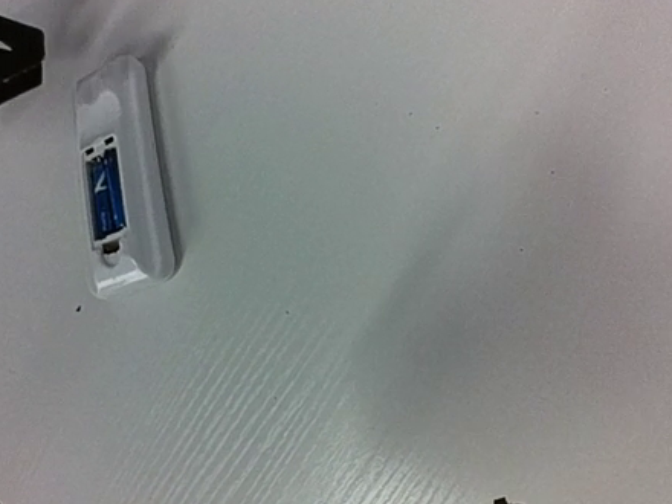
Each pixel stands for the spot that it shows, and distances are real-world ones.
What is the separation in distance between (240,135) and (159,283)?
82 millimetres

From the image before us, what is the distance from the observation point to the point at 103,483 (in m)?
0.240

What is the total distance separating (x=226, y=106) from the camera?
0.255 m

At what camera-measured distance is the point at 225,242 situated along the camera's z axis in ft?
0.792

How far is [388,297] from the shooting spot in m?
0.216

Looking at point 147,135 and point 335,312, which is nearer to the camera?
point 335,312

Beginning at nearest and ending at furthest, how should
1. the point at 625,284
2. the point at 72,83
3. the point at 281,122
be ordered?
the point at 625,284, the point at 281,122, the point at 72,83

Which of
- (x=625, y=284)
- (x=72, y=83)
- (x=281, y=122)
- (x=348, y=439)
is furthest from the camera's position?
(x=72, y=83)

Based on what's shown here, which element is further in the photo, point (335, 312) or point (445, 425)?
point (335, 312)

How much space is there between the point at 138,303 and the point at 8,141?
16.9 centimetres

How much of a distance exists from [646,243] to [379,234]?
0.113 metres

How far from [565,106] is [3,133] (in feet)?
1.127

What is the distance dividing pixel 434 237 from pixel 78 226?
0.633 ft

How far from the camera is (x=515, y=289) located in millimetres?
202

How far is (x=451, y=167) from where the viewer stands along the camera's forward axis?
0.218 meters

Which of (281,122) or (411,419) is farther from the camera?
(281,122)

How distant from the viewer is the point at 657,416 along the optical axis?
0.177 m

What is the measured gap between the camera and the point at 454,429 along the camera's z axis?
19.9 centimetres

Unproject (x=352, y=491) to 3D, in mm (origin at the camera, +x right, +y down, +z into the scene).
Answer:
(7, 101, 206)

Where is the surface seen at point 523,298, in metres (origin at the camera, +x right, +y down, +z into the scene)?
(0.075, 0.018, 0.201)

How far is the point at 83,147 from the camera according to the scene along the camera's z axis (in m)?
0.252

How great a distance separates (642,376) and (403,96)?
0.516 feet

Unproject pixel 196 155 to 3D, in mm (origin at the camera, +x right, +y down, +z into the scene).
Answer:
(-70, -49, 255)
